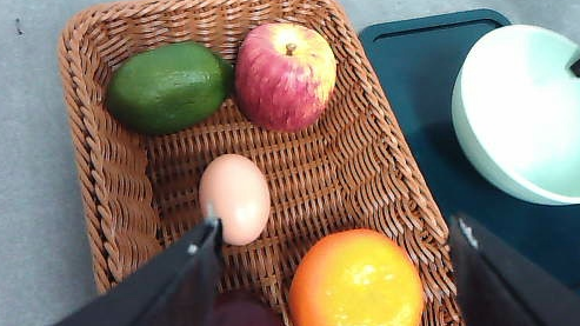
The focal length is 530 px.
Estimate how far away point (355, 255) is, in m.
0.307
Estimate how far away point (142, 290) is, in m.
0.092
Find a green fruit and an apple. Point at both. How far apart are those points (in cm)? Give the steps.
Green fruit: at (173, 86), depth ≈ 34.5 cm
Apple: at (285, 74), depth ≈ 34.7 cm
Offset across the image ≈ 7.2 cm
Depth offset = 34.7 − 34.5 = 0.2 cm
Straight-line distance = √(offset across the image² + depth offset²) = √(7.2² + 0.2²) = 7.2 cm
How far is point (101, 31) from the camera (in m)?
0.362
